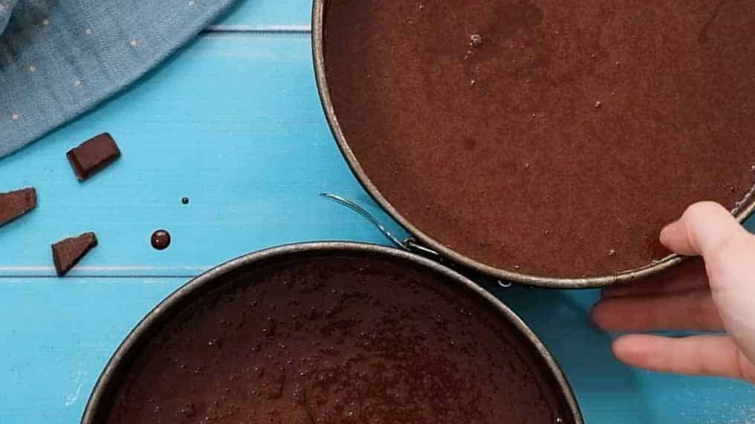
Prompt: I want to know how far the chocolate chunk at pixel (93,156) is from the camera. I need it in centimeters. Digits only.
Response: 68.8

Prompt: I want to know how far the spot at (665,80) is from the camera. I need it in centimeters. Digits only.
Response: 64.8

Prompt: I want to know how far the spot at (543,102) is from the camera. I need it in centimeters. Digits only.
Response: 64.6

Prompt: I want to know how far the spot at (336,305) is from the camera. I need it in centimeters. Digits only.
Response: 65.0

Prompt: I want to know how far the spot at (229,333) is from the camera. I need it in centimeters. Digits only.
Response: 64.6

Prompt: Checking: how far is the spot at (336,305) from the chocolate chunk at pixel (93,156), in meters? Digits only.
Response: 0.139

